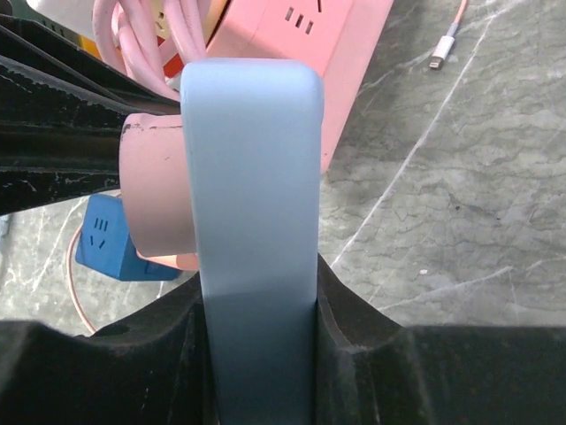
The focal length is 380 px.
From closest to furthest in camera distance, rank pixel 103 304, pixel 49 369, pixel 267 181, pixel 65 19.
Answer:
1. pixel 49 369
2. pixel 267 181
3. pixel 65 19
4. pixel 103 304

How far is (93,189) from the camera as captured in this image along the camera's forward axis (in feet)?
0.370

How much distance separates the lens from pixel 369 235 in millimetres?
254

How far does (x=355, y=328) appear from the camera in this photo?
75 mm

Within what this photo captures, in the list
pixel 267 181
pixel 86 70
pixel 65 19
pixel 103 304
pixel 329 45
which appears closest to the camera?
pixel 267 181

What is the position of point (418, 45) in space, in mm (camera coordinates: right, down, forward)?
(91, -112, 255)

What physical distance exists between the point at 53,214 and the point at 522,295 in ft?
1.512

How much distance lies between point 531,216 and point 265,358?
0.605 ft

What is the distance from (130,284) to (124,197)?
0.992ft

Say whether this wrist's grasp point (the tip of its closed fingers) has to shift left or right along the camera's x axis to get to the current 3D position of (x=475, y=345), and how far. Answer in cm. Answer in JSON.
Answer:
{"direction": "right", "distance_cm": 2.1}

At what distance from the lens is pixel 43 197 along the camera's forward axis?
0.105m

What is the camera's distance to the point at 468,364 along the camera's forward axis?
3.1 cm

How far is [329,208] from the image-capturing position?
27.1cm

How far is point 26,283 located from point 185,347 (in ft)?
1.538

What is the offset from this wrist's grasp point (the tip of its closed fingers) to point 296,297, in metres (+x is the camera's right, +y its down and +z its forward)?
(0.008, 0.002, -0.059)

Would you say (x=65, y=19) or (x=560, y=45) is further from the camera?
(x=65, y=19)

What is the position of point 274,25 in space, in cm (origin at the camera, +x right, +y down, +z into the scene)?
(-0.4, -9.2, 18.7)

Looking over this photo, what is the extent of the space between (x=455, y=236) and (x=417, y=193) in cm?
3.5

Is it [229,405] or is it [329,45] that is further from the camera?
[329,45]

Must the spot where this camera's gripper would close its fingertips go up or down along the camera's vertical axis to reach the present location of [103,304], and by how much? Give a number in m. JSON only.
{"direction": "down", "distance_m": 0.071}

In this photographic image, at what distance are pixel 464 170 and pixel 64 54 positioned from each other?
212 millimetres

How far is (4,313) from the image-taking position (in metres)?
0.464

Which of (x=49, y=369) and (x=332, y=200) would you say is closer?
(x=49, y=369)

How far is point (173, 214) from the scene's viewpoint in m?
0.088

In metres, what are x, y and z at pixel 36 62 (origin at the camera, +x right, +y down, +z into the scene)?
(-0.074, -0.045, 0.114)

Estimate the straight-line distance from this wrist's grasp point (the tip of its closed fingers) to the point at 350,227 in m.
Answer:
0.123

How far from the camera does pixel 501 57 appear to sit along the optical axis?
0.228 m
